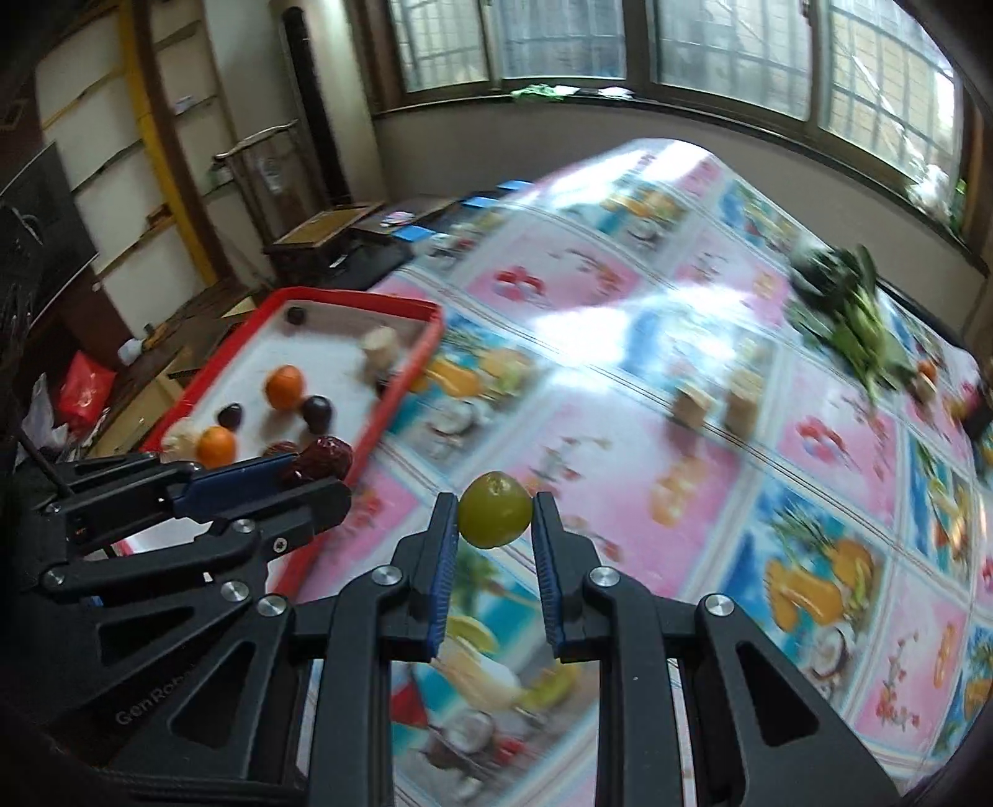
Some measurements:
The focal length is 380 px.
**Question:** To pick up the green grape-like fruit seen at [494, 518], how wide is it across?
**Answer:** 2.4 cm

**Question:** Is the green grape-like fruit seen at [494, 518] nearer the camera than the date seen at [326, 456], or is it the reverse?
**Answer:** the green grape-like fruit

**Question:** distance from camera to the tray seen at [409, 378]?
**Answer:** 26.0 cm

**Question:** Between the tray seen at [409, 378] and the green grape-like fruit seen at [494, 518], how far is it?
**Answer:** 16.9 cm

